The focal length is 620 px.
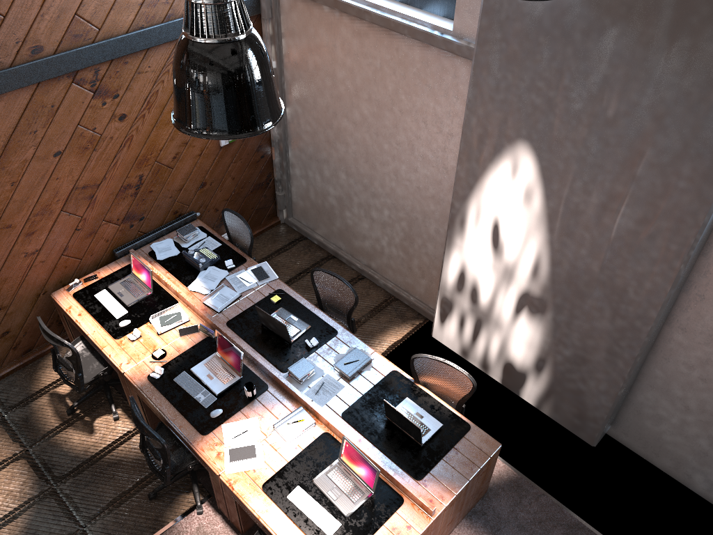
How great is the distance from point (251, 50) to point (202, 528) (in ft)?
13.8

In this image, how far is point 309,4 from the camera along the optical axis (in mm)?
5959

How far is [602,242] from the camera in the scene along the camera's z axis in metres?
4.49

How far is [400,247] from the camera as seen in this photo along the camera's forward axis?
6.75 metres

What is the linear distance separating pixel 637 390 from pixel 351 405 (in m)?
2.48

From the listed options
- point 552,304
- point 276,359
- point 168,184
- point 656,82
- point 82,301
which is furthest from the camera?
point 168,184

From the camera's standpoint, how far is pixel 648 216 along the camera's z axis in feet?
13.6

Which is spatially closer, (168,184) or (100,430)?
(100,430)

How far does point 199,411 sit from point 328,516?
1404mm

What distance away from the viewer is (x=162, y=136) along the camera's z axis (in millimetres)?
6247

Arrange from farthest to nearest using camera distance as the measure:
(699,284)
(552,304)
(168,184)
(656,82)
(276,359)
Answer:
(168,184)
(276,359)
(552,304)
(699,284)
(656,82)

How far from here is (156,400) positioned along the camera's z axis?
514 centimetres

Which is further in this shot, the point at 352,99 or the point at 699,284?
the point at 352,99

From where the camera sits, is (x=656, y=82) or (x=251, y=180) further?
(x=251, y=180)

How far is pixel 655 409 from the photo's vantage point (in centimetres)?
531

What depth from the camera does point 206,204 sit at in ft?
23.4

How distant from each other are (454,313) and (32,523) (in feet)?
13.5

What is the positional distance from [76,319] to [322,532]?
123 inches

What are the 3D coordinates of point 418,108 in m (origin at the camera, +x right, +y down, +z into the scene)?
(0.56, -1.44, 5.59)

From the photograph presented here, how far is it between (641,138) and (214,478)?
3.92m

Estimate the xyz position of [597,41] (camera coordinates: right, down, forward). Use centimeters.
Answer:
(150, -140, 383)

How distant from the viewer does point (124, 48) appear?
5.46 metres

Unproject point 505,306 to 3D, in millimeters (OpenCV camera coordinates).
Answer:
(1333, 347, 5538)
